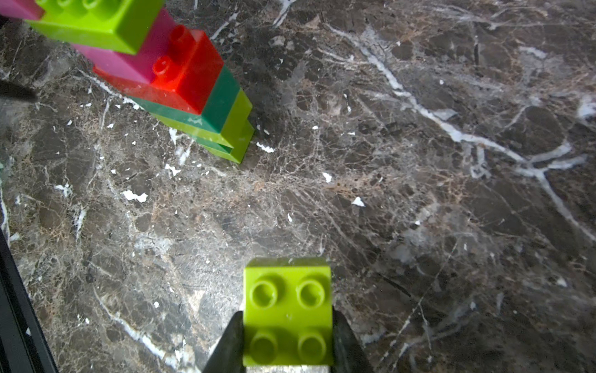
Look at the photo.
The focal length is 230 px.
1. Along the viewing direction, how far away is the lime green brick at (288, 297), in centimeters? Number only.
8.0
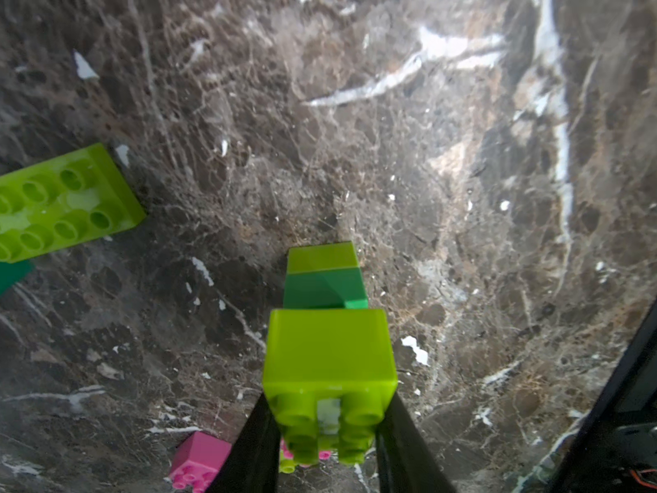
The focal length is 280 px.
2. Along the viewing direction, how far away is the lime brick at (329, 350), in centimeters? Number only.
7.0
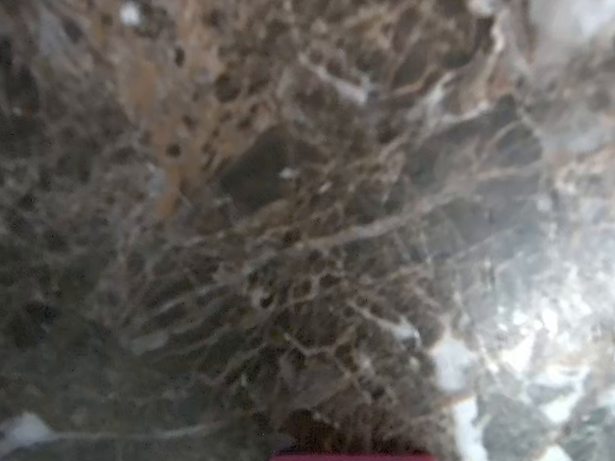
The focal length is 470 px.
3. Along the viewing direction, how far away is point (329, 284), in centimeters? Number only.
7.9
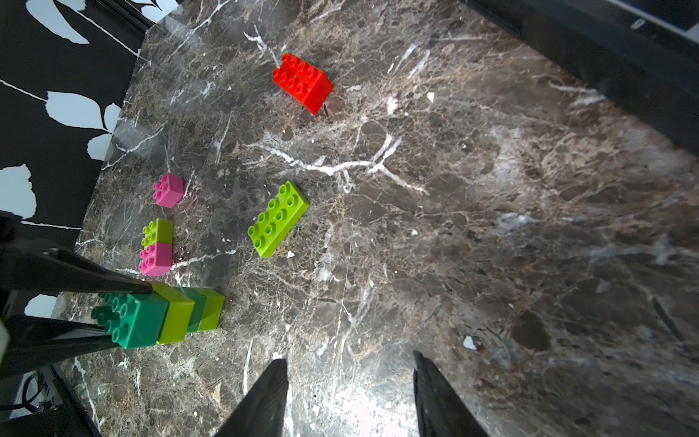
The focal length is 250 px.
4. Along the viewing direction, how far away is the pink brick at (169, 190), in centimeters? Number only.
33.0
